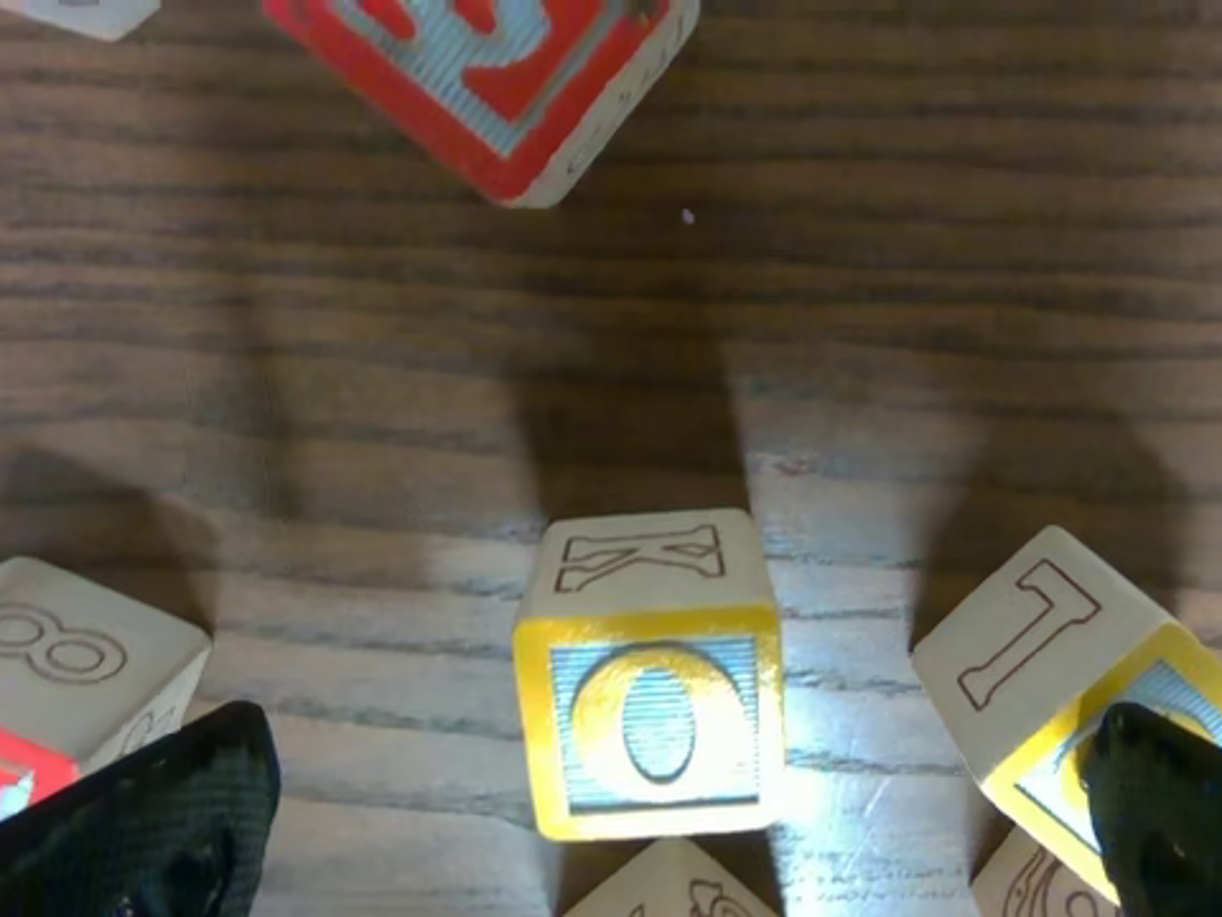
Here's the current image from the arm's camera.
Question: If a loop walks image rows from top to bottom, which of the red-faced cube at (507, 77) or the block at (650, 635) does it hit last?
Answer: the block

Question: In a Cartesian frame with y pointing up over the image, would subtracting the y of the red-faced cube at (507, 77) from the y of the block at (650, 635) give a positive or negative number?
Answer: negative

